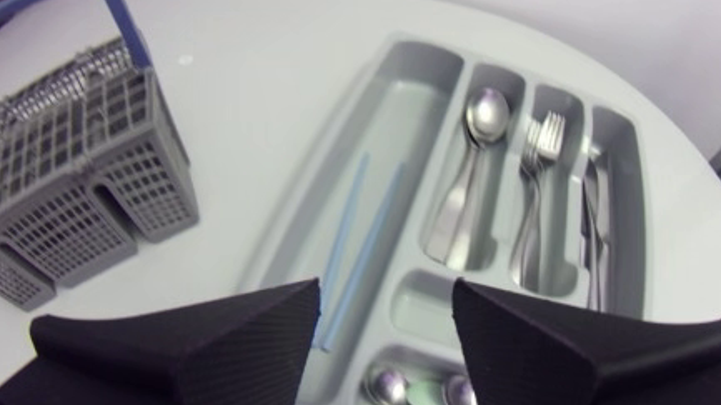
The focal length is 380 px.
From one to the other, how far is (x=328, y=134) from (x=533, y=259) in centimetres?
19.3

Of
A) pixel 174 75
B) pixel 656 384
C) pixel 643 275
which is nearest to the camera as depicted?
pixel 656 384

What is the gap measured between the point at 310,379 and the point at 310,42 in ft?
1.266

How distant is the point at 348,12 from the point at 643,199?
0.445 m

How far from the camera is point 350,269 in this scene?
0.280m

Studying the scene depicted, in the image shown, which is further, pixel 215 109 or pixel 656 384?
pixel 215 109

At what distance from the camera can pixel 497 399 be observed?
0.284ft

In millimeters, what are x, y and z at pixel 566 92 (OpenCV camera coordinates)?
(208, -111, 331)

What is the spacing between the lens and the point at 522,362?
7.4 centimetres

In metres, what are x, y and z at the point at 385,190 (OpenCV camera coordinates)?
(0.021, -0.010, 0.322)

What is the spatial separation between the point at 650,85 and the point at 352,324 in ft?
2.235

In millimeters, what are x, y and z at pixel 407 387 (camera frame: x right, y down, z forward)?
(29, 124, 231)

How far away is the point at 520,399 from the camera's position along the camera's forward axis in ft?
0.239

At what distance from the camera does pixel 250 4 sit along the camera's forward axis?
509 millimetres

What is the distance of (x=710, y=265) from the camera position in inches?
11.13

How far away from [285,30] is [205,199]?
0.272 metres

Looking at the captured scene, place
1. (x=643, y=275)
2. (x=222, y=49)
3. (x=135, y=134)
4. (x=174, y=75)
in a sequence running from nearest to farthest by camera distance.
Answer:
(x=135, y=134) < (x=643, y=275) < (x=174, y=75) < (x=222, y=49)

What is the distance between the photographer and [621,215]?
29.1 cm

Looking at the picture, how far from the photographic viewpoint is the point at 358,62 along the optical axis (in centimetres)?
42.5

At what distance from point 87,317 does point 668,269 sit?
53.8 centimetres

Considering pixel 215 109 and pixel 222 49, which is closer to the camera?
pixel 215 109

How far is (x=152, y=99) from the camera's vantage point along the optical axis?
222 millimetres

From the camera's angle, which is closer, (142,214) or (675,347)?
(675,347)
